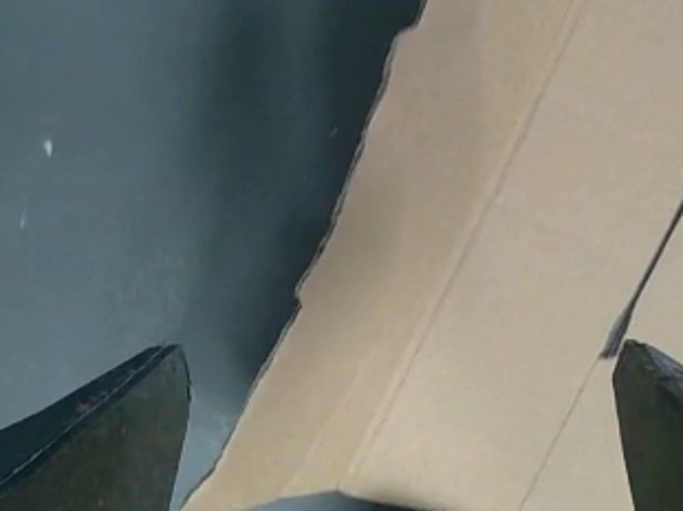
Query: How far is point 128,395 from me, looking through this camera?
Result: About 0.121 m.
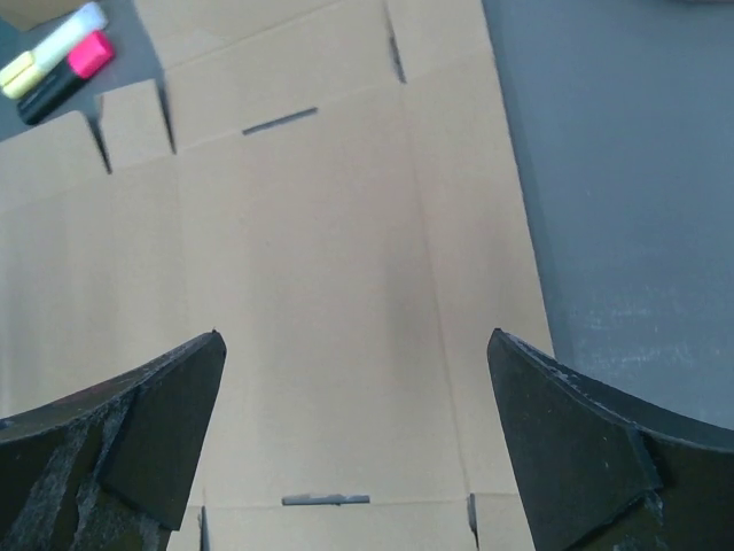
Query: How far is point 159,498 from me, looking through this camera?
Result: About 0.103 m.
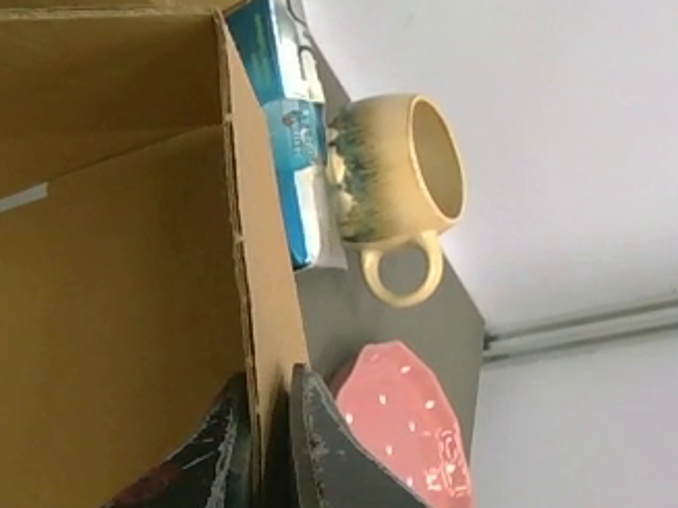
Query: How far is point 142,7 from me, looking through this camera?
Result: About 0.134 m.
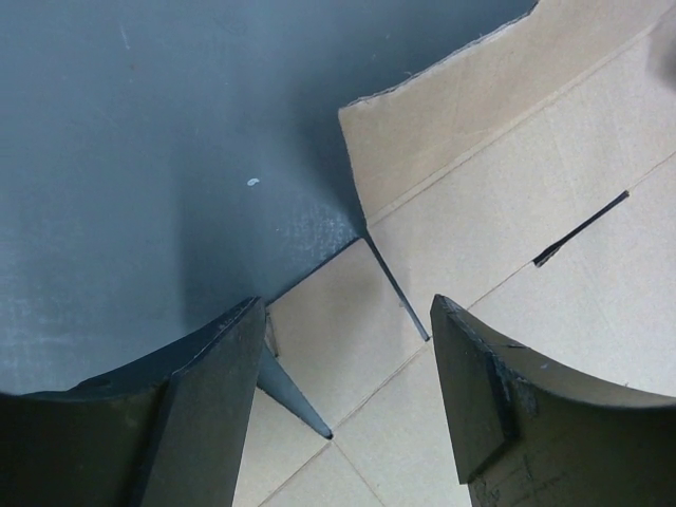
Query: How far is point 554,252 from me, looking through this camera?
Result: About 0.198 m.
